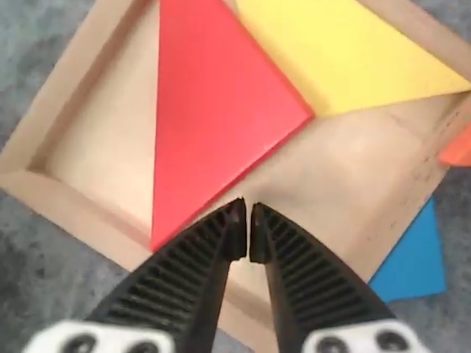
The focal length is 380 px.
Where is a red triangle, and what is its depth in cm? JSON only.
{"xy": [211, 109], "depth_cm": 12.3}
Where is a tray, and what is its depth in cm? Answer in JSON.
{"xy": [77, 66], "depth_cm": 12.4}
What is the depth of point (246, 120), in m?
0.122
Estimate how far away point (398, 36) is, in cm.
12.0
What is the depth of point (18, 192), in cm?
12.3
